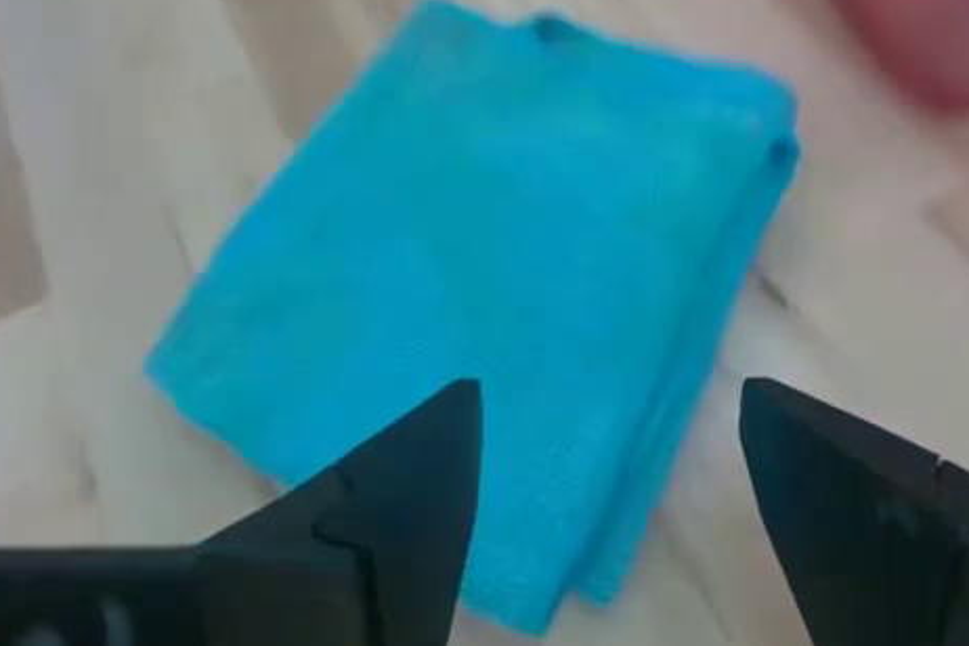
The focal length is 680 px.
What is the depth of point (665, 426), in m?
0.168
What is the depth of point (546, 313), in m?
0.175
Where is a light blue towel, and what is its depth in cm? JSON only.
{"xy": [496, 235], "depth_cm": 18.6}
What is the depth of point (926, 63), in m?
0.203
